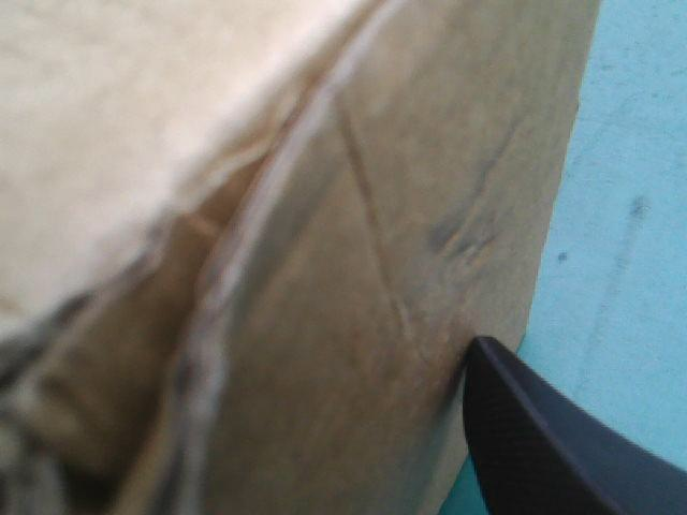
Next, the distance between pixel 608,330 and pixel 634,469. Answer in cm. Just the number. 14.5
Tell me the distance from the viewpoint to pixel 575,497. Answer in cm. Just the number. 6.9
What's the distance from my viewpoint to pixel 680,454 (cm)? Just the number. 18.0
Would you say pixel 634,469 is behind pixel 608,330, depth-wise, from the camera's view? (Y/N) N
Tell me how far into the scene pixel 472,392 sits, measured from the camera. Answer in cm. Just the number. 11.4
Could you estimate how far pixel 655,214 is from the camera (cm)? Just the number. 21.7
the camera and pixel 587,328 less than 35 cm apart? (Y/N) Y
If I drew a straight line from pixel 472,392 to pixel 575,497, how long would it be (cm)? Just the number. 4.5
